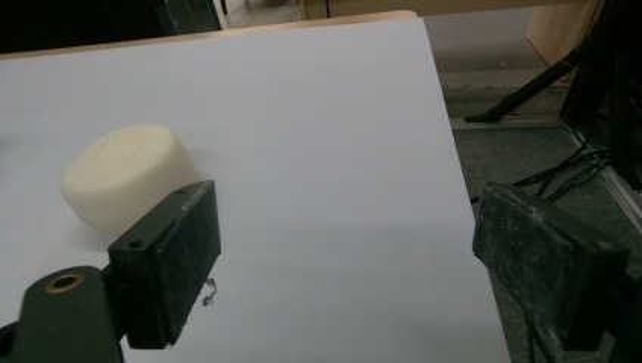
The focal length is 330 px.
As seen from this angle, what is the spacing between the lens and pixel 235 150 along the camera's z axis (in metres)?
0.220

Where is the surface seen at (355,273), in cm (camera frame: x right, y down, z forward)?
(1.5, 3.9, 13.8)

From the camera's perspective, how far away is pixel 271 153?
21.0 centimetres

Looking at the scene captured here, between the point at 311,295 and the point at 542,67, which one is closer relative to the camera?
the point at 311,295

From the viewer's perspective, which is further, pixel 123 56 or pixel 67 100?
pixel 123 56

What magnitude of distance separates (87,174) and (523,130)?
1.338m

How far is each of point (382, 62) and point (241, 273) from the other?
0.216 m

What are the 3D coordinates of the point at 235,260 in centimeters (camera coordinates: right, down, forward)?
(-3.9, 3.7, 15.2)

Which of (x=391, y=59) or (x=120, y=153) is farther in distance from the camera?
(x=391, y=59)

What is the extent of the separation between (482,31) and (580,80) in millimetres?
946

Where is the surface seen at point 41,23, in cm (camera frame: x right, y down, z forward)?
(-75.2, -42.6, 88.3)

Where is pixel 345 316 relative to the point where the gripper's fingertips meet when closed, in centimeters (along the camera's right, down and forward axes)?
(0.1, 4.5, 1.3)

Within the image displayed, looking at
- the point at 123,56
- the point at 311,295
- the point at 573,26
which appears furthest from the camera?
the point at 573,26

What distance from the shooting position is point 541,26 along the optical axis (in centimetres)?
149.7

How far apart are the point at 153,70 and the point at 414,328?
37.7 centimetres

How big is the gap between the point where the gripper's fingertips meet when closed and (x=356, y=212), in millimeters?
52

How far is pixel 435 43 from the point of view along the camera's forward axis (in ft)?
5.947

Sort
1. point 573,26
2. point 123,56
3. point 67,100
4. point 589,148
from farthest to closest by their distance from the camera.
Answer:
point 573,26 > point 589,148 > point 123,56 > point 67,100

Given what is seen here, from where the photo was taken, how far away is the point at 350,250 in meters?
0.147

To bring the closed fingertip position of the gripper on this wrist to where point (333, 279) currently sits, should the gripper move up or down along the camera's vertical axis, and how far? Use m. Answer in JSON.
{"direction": "down", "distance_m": 0.034}

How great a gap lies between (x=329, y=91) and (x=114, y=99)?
0.221 meters

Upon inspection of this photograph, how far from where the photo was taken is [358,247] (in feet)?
0.484

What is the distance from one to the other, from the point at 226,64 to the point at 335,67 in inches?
4.84

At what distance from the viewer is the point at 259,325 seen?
0.418ft

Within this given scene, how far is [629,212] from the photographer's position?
87.9 cm

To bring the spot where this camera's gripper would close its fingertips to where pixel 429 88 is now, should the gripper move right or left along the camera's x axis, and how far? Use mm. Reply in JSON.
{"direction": "right", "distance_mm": 70}

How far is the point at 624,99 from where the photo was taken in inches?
34.60
